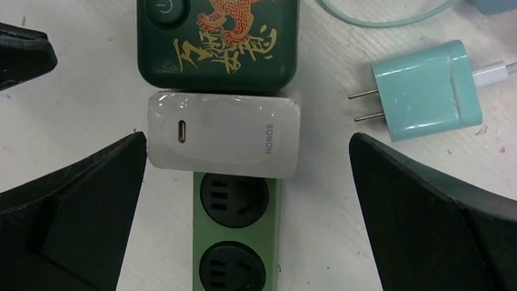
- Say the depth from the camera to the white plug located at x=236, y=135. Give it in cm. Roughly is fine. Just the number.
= 12
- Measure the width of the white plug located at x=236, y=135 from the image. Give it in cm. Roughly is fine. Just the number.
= 3
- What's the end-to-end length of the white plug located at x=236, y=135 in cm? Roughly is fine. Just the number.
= 5
